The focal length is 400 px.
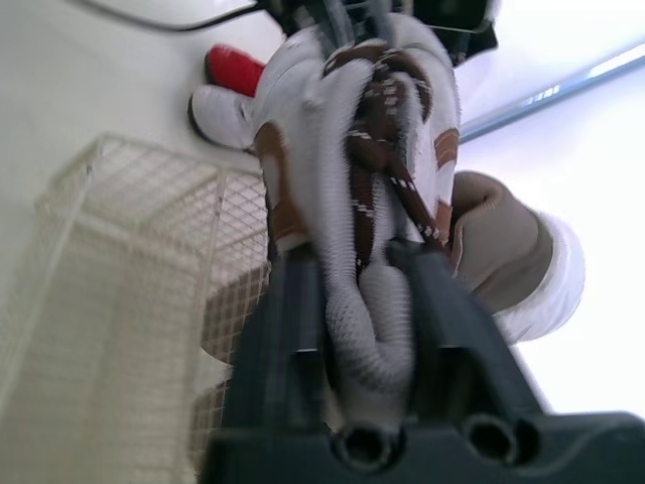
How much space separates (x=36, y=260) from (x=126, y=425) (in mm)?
138

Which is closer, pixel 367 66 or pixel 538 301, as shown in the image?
pixel 367 66

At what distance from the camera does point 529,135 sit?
94.6cm

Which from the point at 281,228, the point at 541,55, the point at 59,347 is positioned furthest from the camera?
the point at 541,55

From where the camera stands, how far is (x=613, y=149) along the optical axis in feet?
2.662

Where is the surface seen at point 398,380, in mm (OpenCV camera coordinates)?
(13, 22, 64)

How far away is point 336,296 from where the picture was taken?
7.0 centimetres

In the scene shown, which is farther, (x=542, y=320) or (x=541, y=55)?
(x=541, y=55)

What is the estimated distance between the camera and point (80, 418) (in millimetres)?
274

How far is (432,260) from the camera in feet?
0.241

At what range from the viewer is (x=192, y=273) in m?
0.382

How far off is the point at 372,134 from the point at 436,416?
56 millimetres

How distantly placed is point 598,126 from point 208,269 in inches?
35.19

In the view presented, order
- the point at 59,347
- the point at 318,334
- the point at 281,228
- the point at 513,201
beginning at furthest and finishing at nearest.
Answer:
1. the point at 59,347
2. the point at 513,201
3. the point at 281,228
4. the point at 318,334

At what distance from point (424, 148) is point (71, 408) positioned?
30.0 centimetres

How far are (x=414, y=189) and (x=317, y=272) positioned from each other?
0.091 feet

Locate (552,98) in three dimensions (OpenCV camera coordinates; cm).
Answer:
(54.6, -34.2, 91.8)

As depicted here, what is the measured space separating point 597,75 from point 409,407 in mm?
1056

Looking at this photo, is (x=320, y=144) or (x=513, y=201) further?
(x=513, y=201)

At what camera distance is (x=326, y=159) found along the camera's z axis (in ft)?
0.266

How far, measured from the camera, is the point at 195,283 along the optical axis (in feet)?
1.248

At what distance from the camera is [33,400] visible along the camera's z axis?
25.6cm

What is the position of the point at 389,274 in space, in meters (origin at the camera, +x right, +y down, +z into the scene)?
(0.013, 0.006, 0.073)
